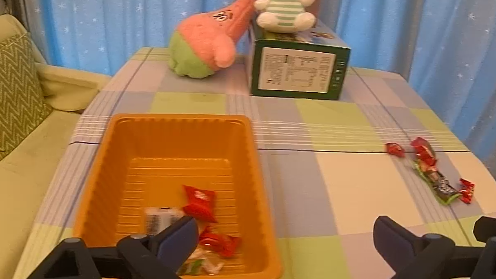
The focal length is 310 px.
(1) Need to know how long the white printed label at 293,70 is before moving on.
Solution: 0.154 m.
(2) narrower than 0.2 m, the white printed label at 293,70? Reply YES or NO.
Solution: YES.
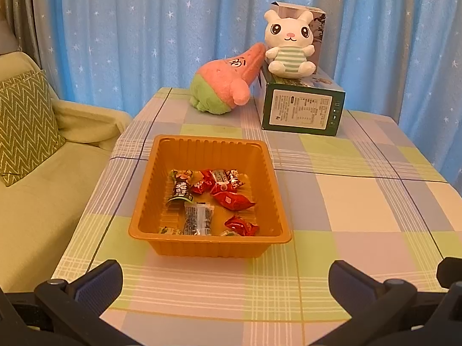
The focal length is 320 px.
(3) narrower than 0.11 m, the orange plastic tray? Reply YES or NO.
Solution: NO.
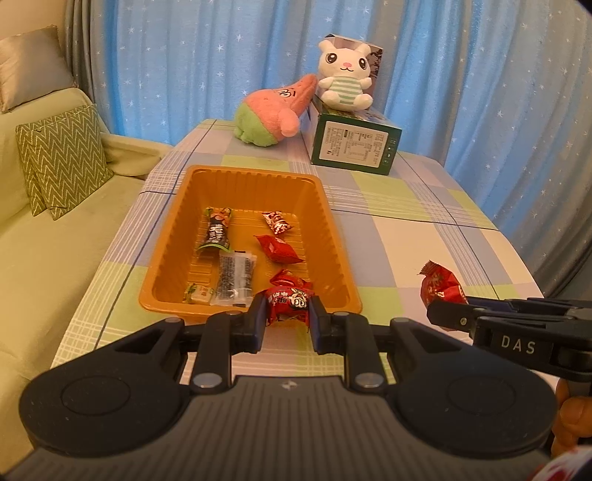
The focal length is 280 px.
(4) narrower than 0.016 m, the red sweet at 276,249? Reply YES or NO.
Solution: NO.
